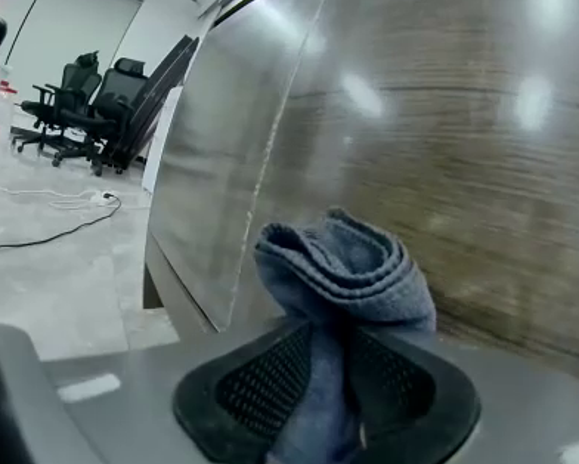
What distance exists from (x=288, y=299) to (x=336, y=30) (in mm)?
197

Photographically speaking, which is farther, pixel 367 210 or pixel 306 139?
pixel 306 139

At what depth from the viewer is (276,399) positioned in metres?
0.085

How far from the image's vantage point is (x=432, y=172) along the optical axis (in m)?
0.086

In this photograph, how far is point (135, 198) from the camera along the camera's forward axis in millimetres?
1289

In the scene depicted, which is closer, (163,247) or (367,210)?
(367,210)

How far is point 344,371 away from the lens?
103 mm

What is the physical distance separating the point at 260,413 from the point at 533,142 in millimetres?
155

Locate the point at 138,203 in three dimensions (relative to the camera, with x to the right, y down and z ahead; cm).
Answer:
(-90.2, -15.3, 123.1)

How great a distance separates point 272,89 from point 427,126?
151 mm

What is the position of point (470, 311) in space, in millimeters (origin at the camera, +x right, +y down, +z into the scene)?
(73, 35, 71)

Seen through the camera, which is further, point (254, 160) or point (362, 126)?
point (254, 160)

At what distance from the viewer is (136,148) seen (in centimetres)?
213.2

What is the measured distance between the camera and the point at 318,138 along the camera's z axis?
0.138m

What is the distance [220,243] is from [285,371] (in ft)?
0.520

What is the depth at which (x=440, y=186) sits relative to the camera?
83 millimetres

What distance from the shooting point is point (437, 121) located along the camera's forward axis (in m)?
0.083

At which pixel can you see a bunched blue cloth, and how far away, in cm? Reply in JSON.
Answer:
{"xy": [347, 272], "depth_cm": 9.8}
